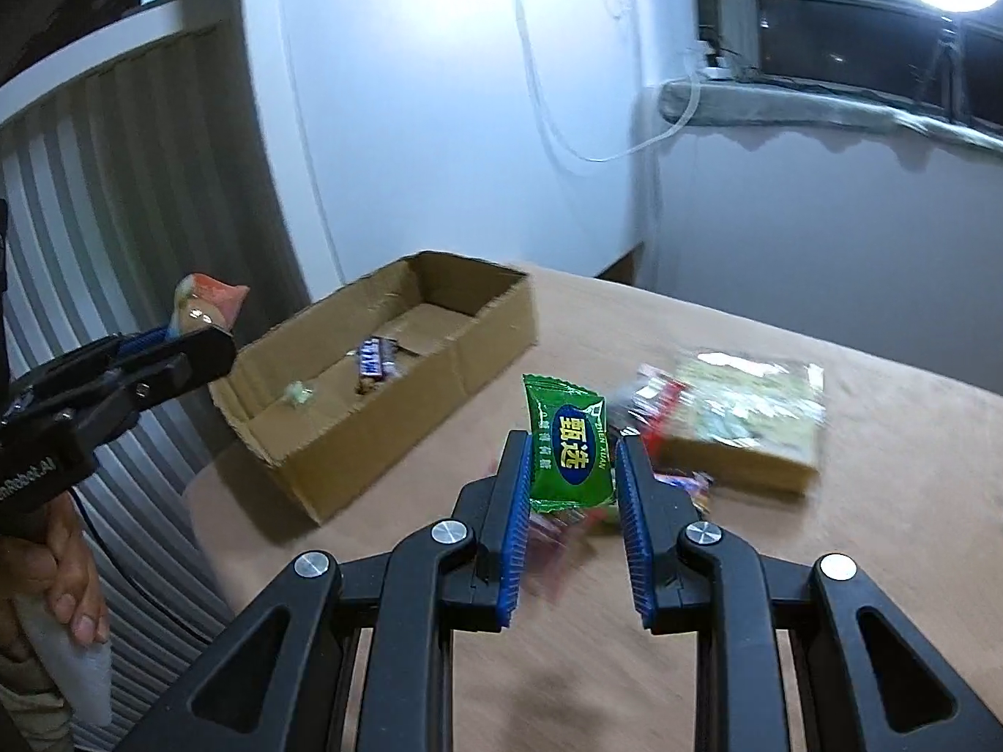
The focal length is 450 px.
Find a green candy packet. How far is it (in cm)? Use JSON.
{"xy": [568, 417], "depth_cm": 12.3}
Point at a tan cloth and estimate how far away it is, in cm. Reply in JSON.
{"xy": [580, 720], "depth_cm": 14.5}
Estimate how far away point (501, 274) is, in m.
0.396
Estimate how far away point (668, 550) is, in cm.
7.6
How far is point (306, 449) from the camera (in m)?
0.221
